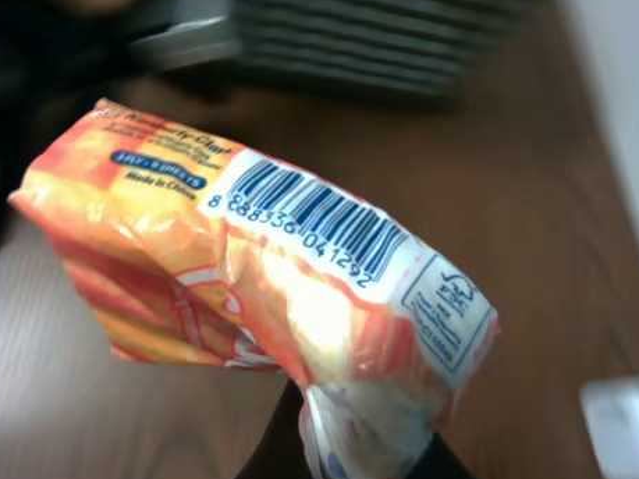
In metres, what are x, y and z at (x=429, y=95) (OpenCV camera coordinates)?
(0.124, -0.162, 0.502)

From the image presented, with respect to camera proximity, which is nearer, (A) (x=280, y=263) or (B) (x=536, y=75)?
(A) (x=280, y=263)

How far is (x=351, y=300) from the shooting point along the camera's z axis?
6.8 centimetres

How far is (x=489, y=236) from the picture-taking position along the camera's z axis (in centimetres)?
52.2

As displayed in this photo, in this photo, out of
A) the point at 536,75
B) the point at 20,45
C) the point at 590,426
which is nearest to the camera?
the point at 20,45

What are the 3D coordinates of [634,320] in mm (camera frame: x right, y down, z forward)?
(389, 101, 539)

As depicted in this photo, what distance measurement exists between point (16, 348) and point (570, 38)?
2.774 feet

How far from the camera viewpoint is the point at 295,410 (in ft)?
0.24

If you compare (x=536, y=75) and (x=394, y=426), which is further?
(x=536, y=75)

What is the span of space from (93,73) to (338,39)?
8.66 inches

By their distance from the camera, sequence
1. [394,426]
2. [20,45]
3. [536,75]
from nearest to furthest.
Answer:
[394,426]
[20,45]
[536,75]

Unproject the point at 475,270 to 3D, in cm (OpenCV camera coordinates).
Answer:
(17.5, 3.5, 50.0)

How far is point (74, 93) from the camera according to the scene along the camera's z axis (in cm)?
28.1

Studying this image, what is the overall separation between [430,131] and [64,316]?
0.44 meters

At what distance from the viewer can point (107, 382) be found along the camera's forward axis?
368 millimetres

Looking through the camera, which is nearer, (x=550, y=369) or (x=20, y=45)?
(x=20, y=45)

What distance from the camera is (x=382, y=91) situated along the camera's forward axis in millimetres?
490

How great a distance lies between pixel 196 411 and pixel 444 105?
456mm

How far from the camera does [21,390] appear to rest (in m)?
0.35

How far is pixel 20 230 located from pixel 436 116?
463 millimetres

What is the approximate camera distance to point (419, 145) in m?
0.54

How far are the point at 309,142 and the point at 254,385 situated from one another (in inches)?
10.18

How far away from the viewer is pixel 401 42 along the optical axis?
1.365 ft
